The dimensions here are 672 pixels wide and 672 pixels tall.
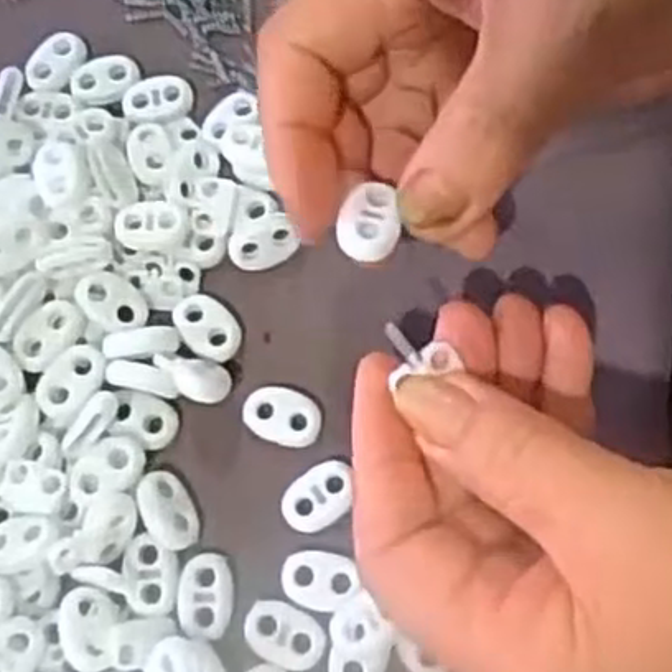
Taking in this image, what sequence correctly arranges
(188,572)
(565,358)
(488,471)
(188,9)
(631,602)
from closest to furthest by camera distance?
(631,602) < (488,471) < (565,358) < (188,572) < (188,9)

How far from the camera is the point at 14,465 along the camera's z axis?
0.986 feet

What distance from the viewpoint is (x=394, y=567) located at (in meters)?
0.24

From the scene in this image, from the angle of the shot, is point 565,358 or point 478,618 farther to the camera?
point 565,358

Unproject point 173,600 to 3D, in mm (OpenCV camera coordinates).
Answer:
(-44, 71, 300)

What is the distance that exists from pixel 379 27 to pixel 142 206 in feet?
0.34

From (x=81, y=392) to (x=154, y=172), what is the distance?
0.07 meters

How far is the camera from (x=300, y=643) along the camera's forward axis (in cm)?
29.4

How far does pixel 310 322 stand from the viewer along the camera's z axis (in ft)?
1.05

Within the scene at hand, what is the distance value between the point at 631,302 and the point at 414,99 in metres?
0.09

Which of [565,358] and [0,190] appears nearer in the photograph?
[565,358]

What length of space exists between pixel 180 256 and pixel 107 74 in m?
0.07

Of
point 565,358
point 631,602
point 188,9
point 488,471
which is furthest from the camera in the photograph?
point 188,9

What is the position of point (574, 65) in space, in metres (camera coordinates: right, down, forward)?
(0.053, -0.060, 0.231)

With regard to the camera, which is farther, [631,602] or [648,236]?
[648,236]

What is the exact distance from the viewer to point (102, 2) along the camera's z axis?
1.141 feet

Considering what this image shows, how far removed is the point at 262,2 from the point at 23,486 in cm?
16.8

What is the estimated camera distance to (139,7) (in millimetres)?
345

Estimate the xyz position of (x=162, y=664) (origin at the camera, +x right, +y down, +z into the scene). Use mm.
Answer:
(-45, 84, 288)

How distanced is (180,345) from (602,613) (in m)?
0.15

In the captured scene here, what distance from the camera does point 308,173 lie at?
0.25 m

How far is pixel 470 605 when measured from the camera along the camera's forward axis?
0.23 metres

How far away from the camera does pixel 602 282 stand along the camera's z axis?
1.020 ft
